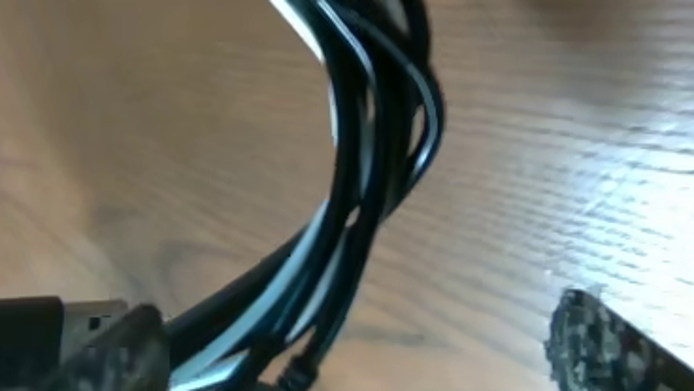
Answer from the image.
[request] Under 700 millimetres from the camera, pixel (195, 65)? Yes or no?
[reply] Yes
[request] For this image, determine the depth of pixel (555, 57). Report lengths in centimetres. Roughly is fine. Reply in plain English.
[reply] Pixel (555, 57) appears at a camera distance of 16 centimetres.
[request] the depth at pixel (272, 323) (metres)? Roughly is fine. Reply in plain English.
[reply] Seen from the camera, pixel (272, 323) lies at a depth of 0.12 metres.
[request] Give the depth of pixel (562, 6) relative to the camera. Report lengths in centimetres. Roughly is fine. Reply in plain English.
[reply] The depth of pixel (562, 6) is 15 centimetres.
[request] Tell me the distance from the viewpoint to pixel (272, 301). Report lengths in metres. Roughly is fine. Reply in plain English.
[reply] Looking through the camera, pixel (272, 301) is about 0.12 metres away.
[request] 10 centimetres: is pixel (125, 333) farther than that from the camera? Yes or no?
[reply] No
